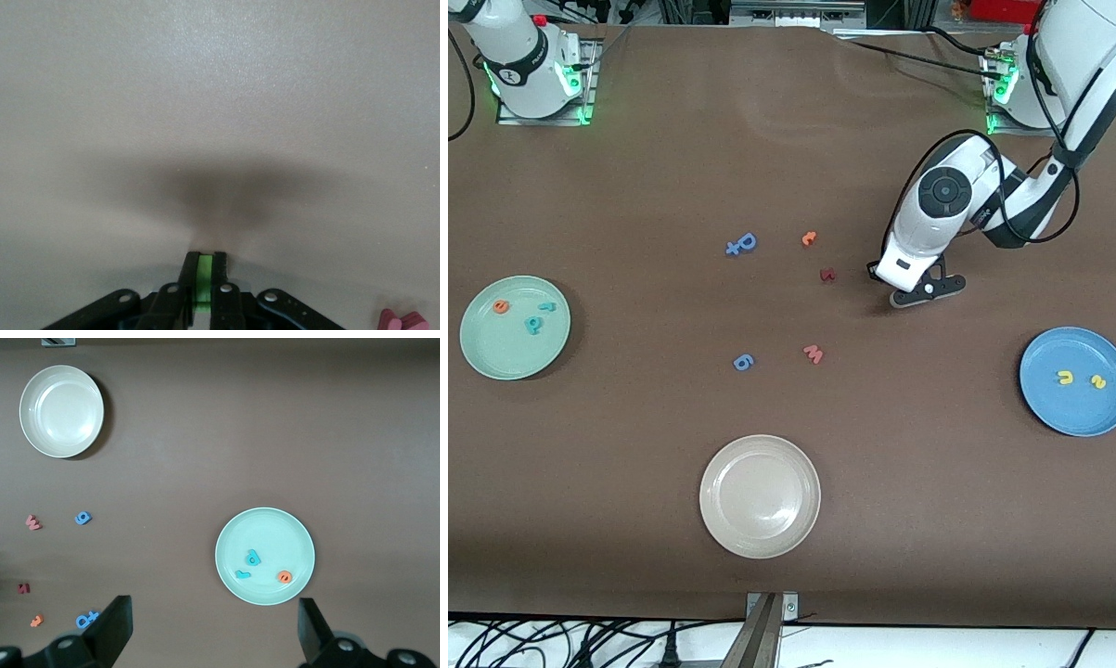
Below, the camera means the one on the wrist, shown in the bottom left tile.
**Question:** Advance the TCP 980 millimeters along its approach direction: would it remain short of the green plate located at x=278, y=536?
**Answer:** nope

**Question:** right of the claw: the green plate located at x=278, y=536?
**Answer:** yep

